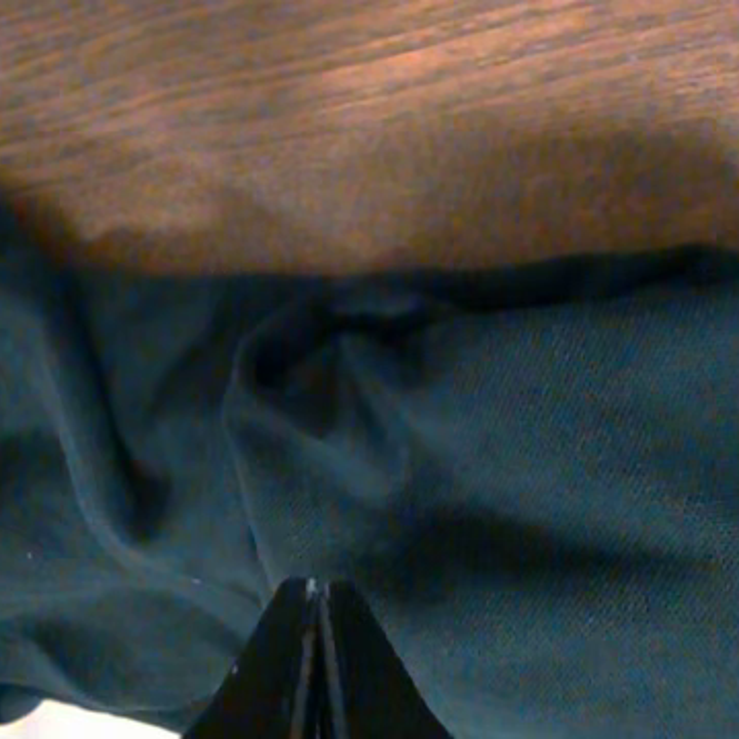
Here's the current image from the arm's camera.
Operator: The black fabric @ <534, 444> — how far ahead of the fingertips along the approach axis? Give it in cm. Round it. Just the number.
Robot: 4
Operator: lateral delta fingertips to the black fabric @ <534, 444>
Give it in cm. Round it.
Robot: right: 4
